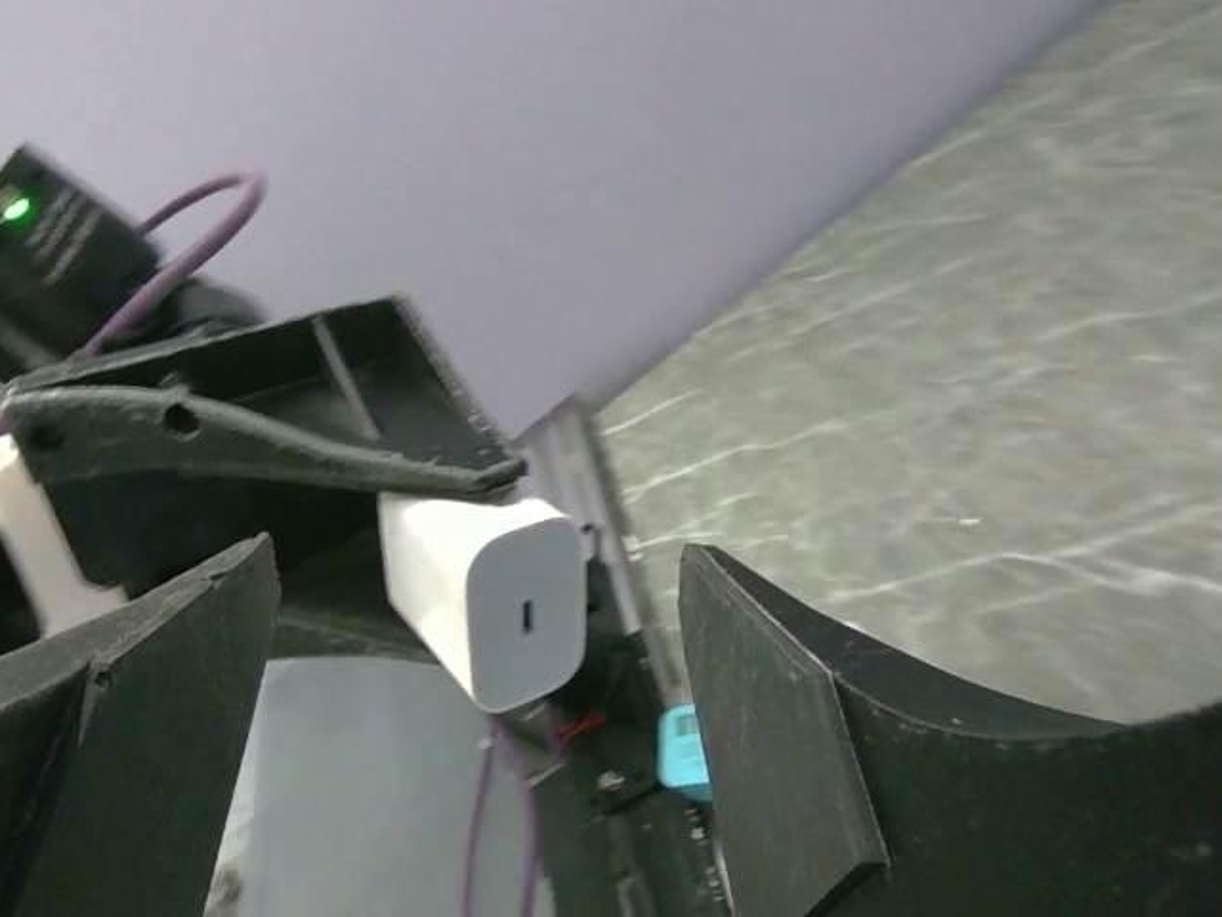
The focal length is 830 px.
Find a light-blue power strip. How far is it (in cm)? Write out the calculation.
Pixel: (680, 763)
Opposite edges: (670, 710), (688, 796)
Size in pixels = √((688 - 670)² + (796 - 710)²) = 88 px
Physical size ≈ 5.0 cm
Distance = focal length × physical size / size in pixels = 830 × 5.0 / 88 = 47.2 cm
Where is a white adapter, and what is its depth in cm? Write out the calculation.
Pixel: (484, 558)
Opposite edges: (482, 503), (482, 709)
Size in pixels = 709 - 503 = 206 px
Physical size ≈ 4.2 cm
Distance = focal length × physical size / size in pixels = 830 × 4.2 / 206 = 16.9 cm
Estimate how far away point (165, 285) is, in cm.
28.2
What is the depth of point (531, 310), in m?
0.752
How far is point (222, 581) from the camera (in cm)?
12.0
